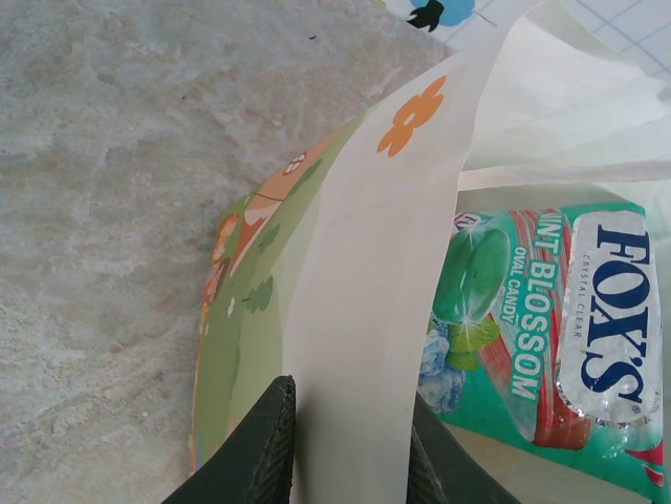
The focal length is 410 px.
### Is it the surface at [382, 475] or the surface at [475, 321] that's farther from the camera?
The surface at [475, 321].

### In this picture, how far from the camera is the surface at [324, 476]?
0.083 m.

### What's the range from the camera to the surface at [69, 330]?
0.267 m.

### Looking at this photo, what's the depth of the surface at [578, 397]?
0.156 m.

